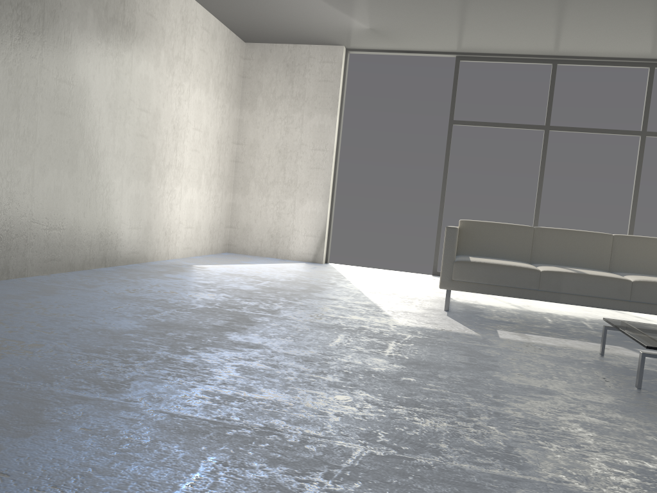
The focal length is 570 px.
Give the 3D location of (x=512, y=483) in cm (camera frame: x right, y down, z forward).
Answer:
(45, 58, 139)

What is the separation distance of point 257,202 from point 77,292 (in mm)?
3573

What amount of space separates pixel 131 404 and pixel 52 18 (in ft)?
9.95

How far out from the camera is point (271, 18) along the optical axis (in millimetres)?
5761

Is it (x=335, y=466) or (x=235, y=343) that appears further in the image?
(x=235, y=343)

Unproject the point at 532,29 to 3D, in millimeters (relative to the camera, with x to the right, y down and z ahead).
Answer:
(1926, -2040, 5361)

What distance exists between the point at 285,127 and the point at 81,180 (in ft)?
9.79

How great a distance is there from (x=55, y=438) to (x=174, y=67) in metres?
4.43

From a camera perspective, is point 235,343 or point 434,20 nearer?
point 235,343

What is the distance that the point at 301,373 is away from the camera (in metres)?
2.13

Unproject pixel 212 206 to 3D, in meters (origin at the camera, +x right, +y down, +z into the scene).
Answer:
(-1.29, -0.45, 6.32)

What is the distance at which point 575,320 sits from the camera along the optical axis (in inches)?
164

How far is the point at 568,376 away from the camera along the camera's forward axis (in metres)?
2.49

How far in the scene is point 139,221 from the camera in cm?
492

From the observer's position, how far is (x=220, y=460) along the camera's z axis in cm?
136

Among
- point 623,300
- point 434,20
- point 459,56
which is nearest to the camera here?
point 623,300

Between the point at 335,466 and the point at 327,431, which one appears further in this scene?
the point at 327,431

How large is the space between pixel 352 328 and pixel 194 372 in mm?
1213

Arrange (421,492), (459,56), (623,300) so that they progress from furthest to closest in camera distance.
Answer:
(459,56), (623,300), (421,492)

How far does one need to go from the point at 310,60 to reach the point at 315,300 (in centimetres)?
367

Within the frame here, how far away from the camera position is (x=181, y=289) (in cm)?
382

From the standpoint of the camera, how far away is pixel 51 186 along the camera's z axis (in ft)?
12.5

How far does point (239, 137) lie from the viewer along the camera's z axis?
678cm
